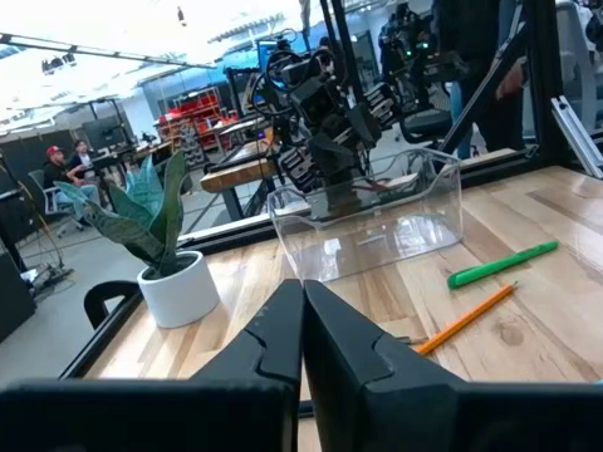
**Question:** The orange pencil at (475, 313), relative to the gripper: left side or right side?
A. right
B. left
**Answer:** A. right

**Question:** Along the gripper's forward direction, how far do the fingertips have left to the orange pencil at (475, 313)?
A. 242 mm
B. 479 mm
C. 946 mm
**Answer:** A. 242 mm

